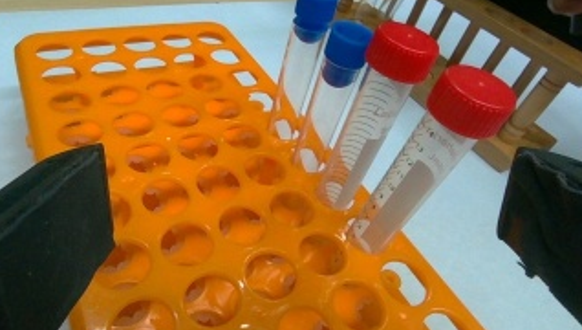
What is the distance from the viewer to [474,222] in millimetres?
256

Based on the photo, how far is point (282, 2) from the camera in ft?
1.399

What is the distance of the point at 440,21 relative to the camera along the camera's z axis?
0.366m

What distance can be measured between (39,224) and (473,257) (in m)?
0.230

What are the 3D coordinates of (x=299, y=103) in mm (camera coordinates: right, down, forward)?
(4, -29, 186)

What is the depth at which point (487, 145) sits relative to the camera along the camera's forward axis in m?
0.302

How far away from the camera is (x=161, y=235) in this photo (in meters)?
0.140

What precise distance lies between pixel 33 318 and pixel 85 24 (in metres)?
0.311

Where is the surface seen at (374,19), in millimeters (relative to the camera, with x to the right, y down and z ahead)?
(86, -152, 414)

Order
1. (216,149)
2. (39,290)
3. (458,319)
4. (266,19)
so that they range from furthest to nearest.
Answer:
(266,19) > (216,149) > (458,319) > (39,290)

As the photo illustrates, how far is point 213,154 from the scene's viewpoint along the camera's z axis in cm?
18.0

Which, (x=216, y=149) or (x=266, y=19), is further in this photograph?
(x=266, y=19)

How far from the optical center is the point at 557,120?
1.241ft

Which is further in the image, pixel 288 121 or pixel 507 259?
pixel 507 259

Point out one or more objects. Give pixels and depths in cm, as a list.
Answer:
- red-capped tubes [366,118]: 14.0 cm
- orange rack [182,198]: 15.8 cm

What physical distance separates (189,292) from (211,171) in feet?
0.177

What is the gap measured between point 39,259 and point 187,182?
0.099m

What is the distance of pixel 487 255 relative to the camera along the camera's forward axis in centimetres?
23.9
